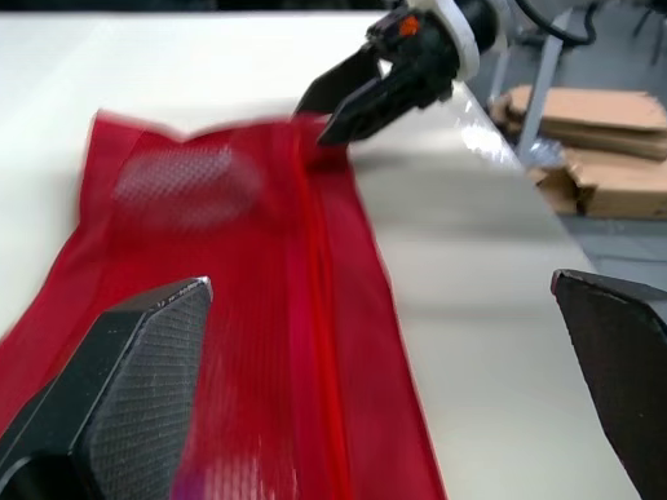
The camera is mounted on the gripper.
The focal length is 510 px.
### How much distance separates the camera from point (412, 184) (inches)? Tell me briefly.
Its depth is about 12.6 inches.

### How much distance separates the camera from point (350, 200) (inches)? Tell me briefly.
Its depth is about 11.9 inches.

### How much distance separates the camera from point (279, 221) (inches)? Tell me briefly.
Its depth is about 11.0 inches.

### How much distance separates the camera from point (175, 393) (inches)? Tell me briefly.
Its depth is about 3.2 inches.

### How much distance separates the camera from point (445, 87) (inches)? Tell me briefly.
Its depth is about 12.1 inches.

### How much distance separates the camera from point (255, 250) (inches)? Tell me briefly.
Its depth is about 10.5 inches.

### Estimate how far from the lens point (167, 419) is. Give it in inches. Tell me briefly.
Somewhere near 3.1 inches.

